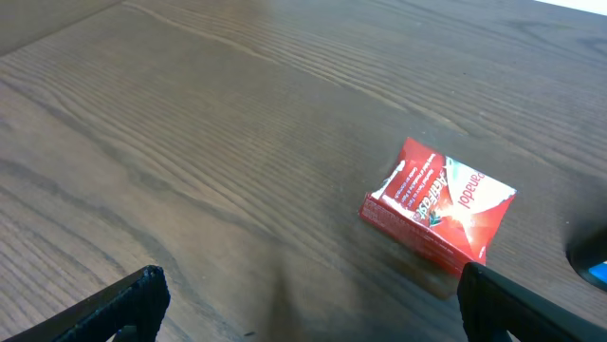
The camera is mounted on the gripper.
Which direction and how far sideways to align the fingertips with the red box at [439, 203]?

89 millimeters to the right

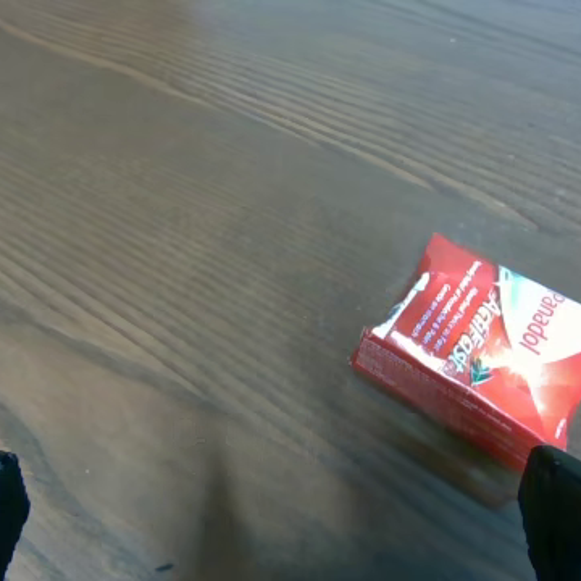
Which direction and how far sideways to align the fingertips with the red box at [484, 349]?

88 millimeters to the right

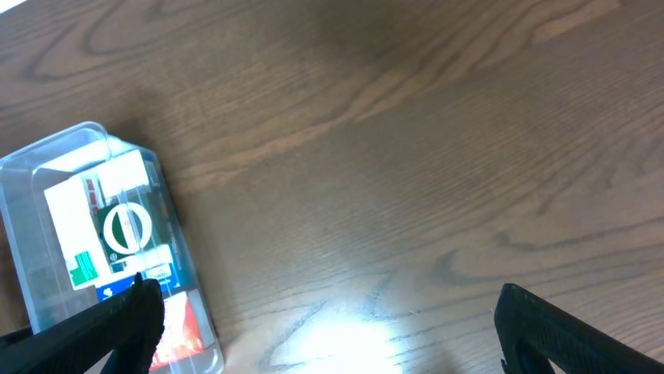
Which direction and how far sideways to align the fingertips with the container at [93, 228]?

266 millimeters to the left

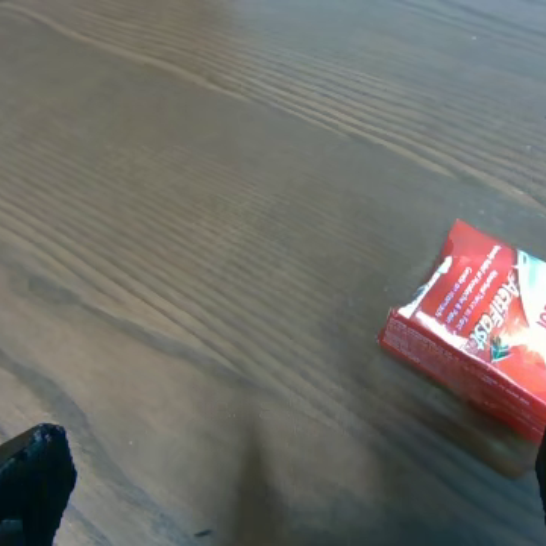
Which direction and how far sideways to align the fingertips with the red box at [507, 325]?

89 millimeters to the right

